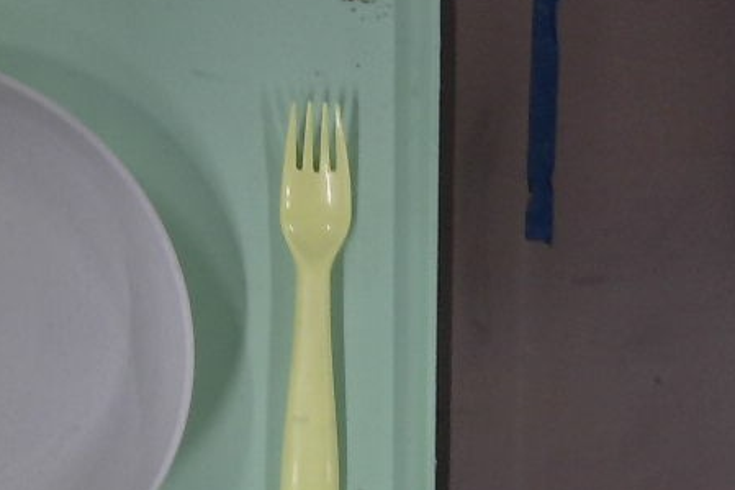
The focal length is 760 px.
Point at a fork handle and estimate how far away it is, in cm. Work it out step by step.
Position in the image: (310, 444)
Endpoints: (287, 399), (334, 399)
Size in the image = 334 - 287 = 47 px
True size ≈ 1.8 cm
Depth = focal length × true size / size in the image = 760 × 1.8 / 47 = 29.1 cm
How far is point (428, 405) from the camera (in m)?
0.28
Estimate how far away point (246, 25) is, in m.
0.27
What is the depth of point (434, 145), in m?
0.27
